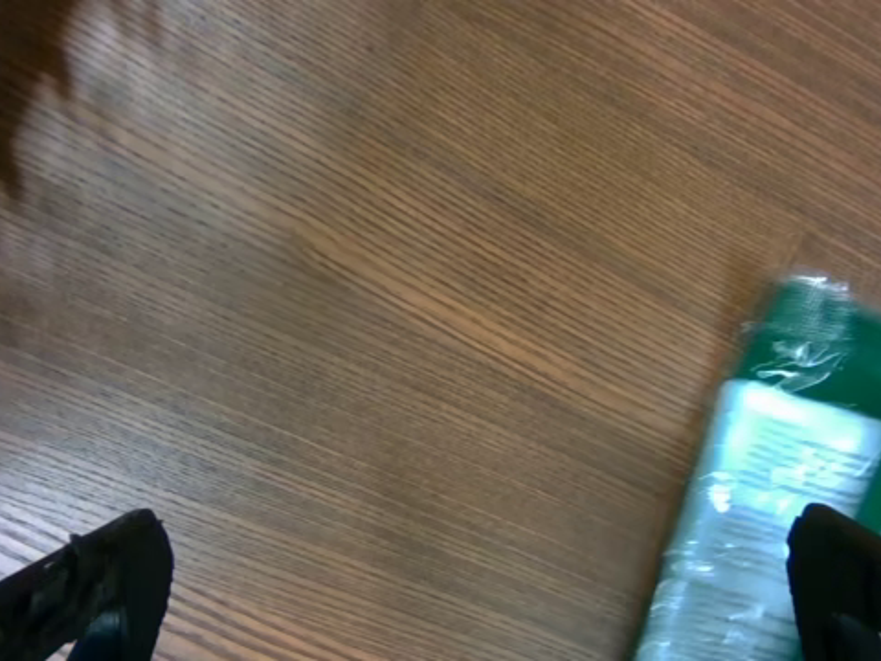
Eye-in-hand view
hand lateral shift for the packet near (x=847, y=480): 0.143 metres to the right
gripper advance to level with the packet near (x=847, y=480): 0.111 metres
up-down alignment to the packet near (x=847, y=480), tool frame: 0.081 metres down
